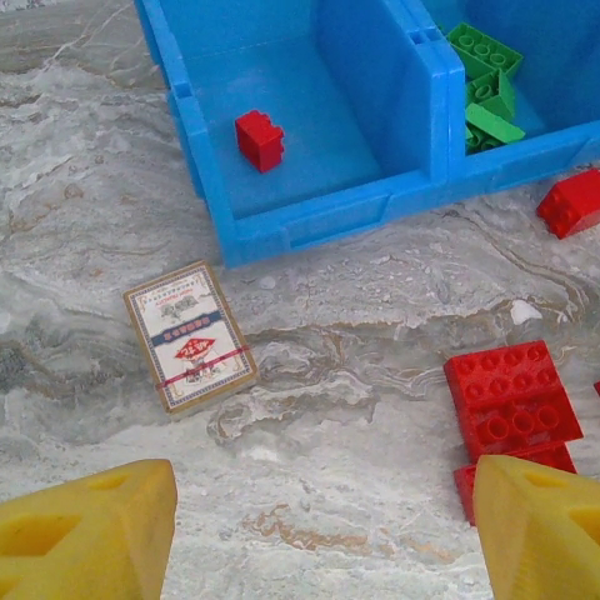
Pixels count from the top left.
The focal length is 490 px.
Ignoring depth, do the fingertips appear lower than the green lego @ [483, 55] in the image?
Yes.
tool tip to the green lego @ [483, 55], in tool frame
Right 13.6cm, up 8.1cm and forward 39.5cm.
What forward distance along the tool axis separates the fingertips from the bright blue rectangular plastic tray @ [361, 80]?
33.7cm.
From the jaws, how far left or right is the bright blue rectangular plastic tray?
Right 2.9cm.
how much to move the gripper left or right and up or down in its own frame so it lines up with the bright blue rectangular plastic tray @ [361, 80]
Right 2.9cm and up 6.3cm.
